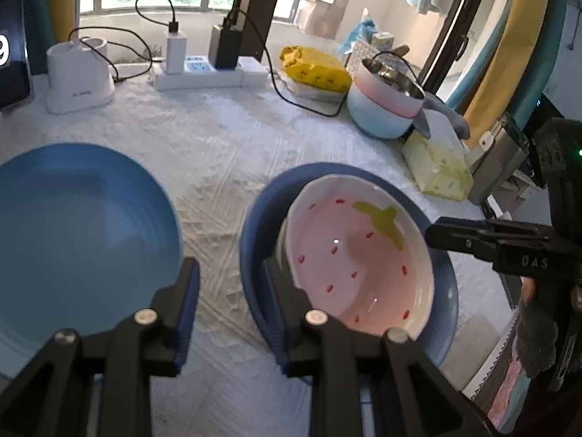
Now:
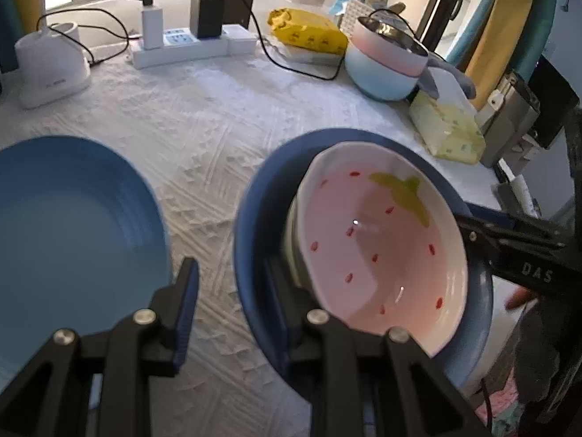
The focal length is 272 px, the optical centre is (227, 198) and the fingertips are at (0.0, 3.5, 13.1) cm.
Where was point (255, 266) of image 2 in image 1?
[254, 275]
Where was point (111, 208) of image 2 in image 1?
[130, 213]
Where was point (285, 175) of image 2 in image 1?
[281, 198]
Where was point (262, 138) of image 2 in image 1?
[265, 166]
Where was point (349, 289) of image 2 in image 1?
[329, 297]
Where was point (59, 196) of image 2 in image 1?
[83, 197]
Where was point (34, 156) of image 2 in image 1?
[60, 159]
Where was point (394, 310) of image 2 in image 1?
[366, 318]
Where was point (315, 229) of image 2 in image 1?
[302, 245]
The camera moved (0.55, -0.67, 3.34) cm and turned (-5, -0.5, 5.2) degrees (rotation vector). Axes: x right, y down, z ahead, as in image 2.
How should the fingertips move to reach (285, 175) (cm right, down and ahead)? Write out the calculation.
In image 1: (281, 198)
Lens distortion: small
Corrected for the turn = (281, 198) rotated by (5, 0.5, -5.2) degrees = (282, 169)
Parallax in y = 169 - 175 = -6 px, too small to triangulate
Depth ~ 13.3 cm
Right of the camera = (x - centre x) * depth / focal length = (285 - 227) * 13.3 / 272 = 2.8 cm
Down from the camera = (y - centre y) * depth / focal length = (175 - 198) * 13.3 / 272 = -1.1 cm
Offset = (right, down, depth) - fingertips = (2.8, -1.1, 13.3) - (0.0, 3.5, 13.1) = (2.8, -4.6, 0.2) cm
If I closed now, would that point be between the fingertips? no
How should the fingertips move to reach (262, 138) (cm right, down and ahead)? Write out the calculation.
In image 1: (265, 166)
Lens distortion: small
Corrected for the turn = (265, 166) rotated by (5, 0.5, -5.2) degrees = (264, 138)
Parallax in x = 264 - 262 = 2 px, too small to triangulate
Depth ~ 26.1 cm
Right of the camera ~ 3.4 cm
Down from the camera ~ -6.0 cm
Offset = (right, down, depth) - fingertips = (3.4, -6.0, 26.1) - (0.0, 3.5, 13.1) = (3.4, -9.5, 13.0) cm
If I closed now, would that point be between the fingertips? no
